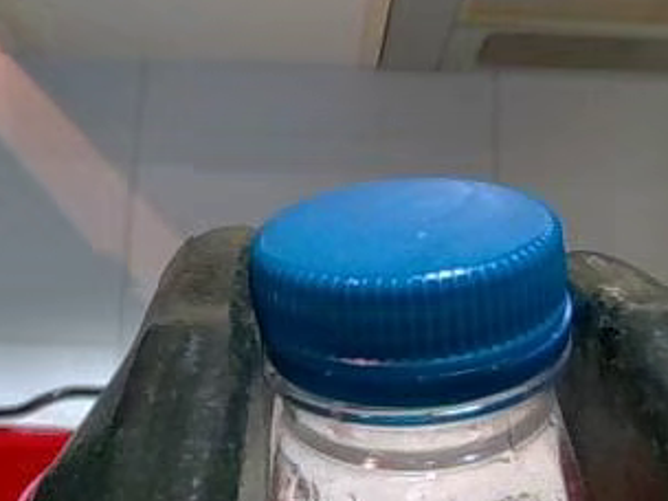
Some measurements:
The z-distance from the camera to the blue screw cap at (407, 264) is 7.4 centimetres.
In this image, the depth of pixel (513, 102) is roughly 79.2 centimetres.
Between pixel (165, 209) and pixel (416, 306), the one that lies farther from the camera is pixel (165, 209).
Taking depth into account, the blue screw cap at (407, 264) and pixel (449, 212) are 1.4 centimetres apart.
